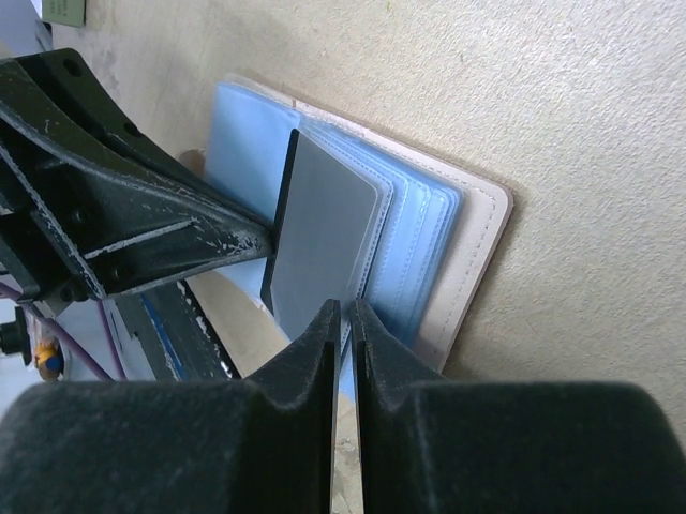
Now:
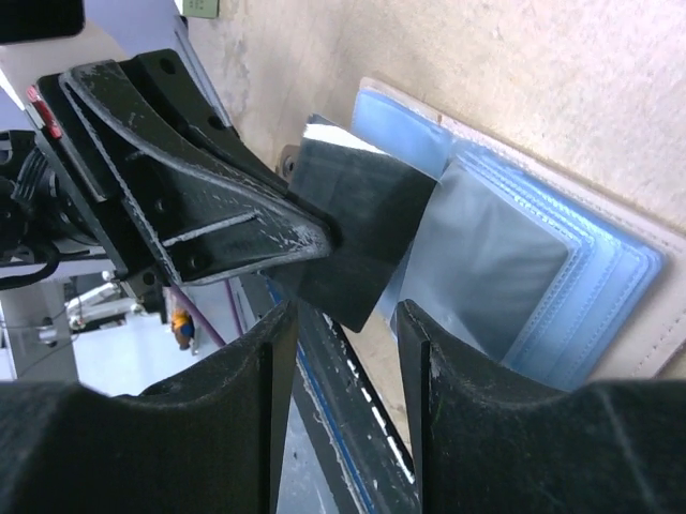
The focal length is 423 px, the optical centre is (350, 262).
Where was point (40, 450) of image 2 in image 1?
on the gripper
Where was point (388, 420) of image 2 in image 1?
hidden
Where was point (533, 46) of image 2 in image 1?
[359, 38]
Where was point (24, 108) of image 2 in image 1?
out of view
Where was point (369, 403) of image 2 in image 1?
hidden
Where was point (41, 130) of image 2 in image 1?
out of view
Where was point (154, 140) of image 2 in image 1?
moved
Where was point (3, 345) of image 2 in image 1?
out of view
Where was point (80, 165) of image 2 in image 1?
out of view
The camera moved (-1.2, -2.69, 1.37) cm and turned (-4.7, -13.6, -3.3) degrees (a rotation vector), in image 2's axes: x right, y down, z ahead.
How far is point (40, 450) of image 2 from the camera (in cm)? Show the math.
In image 1: it moves with the camera, so can't triangulate
Depth by eye: about 3.2 cm
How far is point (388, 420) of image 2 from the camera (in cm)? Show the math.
In image 1: hidden, so can't triangulate
Depth by eye: about 23.3 cm
